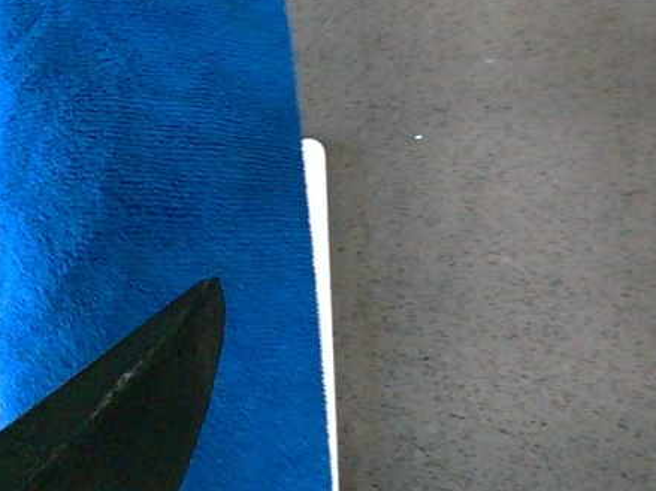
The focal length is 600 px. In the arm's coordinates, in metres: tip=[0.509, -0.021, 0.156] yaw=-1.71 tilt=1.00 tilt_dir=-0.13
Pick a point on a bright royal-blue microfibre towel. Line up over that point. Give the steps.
Bright royal-blue microfibre towel: at (144, 106)
Going straight down, the gripper lands at: (418, 425)
Gap right in the picture ≈ -0.100 m
Gap up in the picture ≈ 0.089 m
Picture right, in the arm's axes = (cos(yaw), sin(yaw)) = (cos(-1.71), sin(-1.71)) = (-0.139, -0.990)
Picture up, in the arm's axes = (-sin(yaw), cos(yaw)) = (0.990, -0.139)
Move = gap right × picture right + gap up × picture up = -0.100 × (-0.139, -0.990) + 0.089 × (0.990, -0.139) = (0.102, 0.087) m
Target = tip + move = (0.509, -0.021) + (0.102, 0.087) = (0.611, 0.066) m
Length of the move = √(0.102² + 0.087²) = 0.134 m
Lined up already (within 0.02 m)? 0.134 ≥ 0.02, so no
